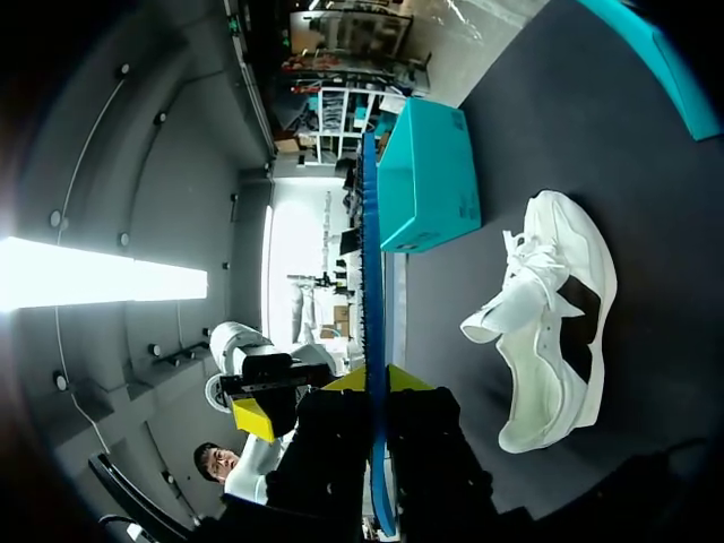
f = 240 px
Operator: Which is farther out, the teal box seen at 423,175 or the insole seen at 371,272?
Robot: The teal box is more distant.
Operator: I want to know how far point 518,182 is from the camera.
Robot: Roughly 31.0 centimeters from the viewpoint.
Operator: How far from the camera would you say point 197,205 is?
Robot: Close to 287.2 centimeters.
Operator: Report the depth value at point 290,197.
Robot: The depth is 451.2 centimeters.
